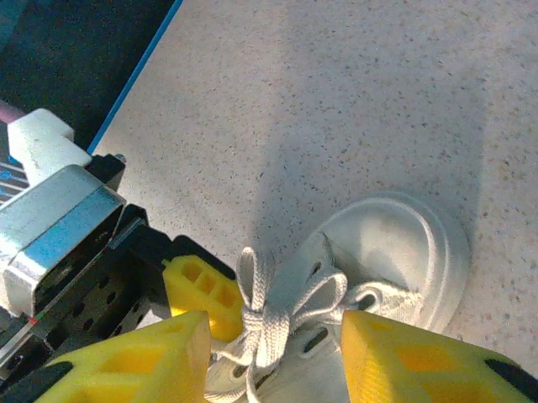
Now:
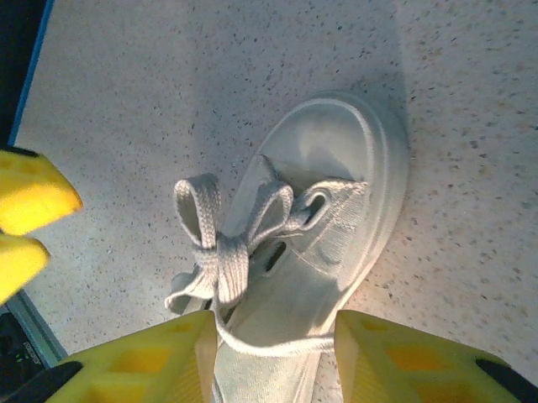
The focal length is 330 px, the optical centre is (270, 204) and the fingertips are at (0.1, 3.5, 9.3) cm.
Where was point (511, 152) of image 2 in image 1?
out of view
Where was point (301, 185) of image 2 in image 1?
[355, 278]
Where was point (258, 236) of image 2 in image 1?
[304, 314]
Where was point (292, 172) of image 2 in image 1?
[350, 262]
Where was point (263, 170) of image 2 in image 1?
[321, 249]
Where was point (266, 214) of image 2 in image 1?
[315, 294]
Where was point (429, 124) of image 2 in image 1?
[496, 245]
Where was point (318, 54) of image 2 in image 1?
[397, 143]
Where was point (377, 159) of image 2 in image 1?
[436, 275]
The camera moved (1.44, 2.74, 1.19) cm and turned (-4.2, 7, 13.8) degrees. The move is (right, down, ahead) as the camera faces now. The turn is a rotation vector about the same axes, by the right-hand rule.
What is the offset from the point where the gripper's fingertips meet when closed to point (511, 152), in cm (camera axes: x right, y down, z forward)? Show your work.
Match in image 1: out of view, so can't triangulate
Depth ≈ 16.8 cm
Right of the camera ≈ 12.5 cm
Down from the camera ≈ -2.7 cm
From the fingertips = (right, down, depth) - fingertips = (12.5, -2.7, 16.8) - (0.1, 3.5, 9.3) = (12.4, -6.2, 7.5) cm
Would closing now pinch that exact spot? no
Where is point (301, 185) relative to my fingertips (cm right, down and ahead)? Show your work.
Match in image 1: (355, 278)
Lens distortion: small
Without the rotation = (355, 278) rotated by (4.2, -7, -13.8) degrees = (324, 235)
Parallax in y = 235 - 185 = 50 px
Pixels from centre = 235 - 204 = 31 px
Depth = (focal length * move down - pixels from centre * move ahead) / parallax = (330 * 2.74 - 31 * 1.19) / 50 = (904.2 - 36.89) / 50 = 867.31 / 50 = 17.3 cm
Right of the camera = (x - centre x) * depth / focal length = (301 - 270) * 17.3 / 330 = 1.6 cm
Down from the camera = (y - centre y) * depth / focal length = (185 - 204) * 17.3 / 330 = -1.0 cm
From the fingertips = (right, down, depth) - fingertips = (1.6, -1.0, 17.3) - (0.1, 3.5, 9.3) = (1.5, -4.5, 8.0) cm
Would closing now pinch that exact spot? no
